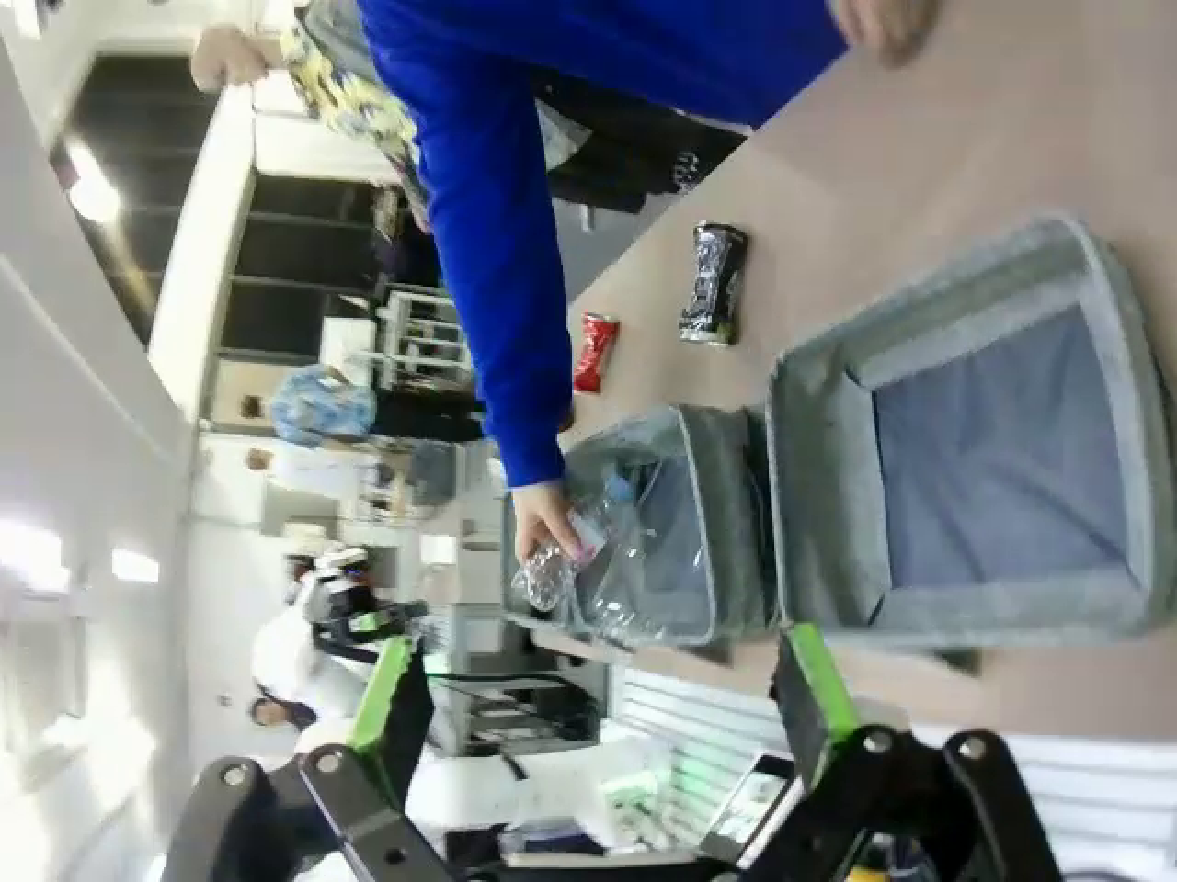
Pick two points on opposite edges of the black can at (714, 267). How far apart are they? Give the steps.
True span ≈ 12.5 cm
Edges: (706, 342), (720, 225)
Span in pixels = √((720 - 706)² + (342 - 225)²) = 118 px
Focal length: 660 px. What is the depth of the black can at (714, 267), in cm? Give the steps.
Depth = focal length · true span / span in pixels = 660 · 12.5 / 118 = 69.9 cm
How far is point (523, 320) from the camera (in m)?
0.68
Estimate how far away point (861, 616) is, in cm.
47.3
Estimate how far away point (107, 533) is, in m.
3.14
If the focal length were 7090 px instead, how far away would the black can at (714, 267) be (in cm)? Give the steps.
Depth = focal length · true span / span in pixels = 7090 · 12.5 / 118 = 751.1 cm
